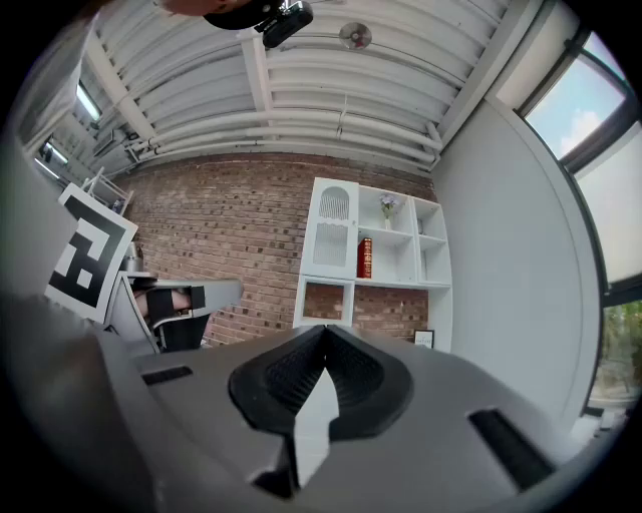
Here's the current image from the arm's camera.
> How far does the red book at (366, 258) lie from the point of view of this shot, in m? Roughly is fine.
0.91 m
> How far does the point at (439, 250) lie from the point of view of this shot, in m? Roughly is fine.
0.95 m
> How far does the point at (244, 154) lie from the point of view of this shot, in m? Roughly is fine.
1.43 m
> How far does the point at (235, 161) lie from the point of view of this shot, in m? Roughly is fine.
1.39 m
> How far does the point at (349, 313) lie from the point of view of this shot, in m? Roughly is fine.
0.76 m
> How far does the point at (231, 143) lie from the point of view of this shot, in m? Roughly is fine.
1.25 m
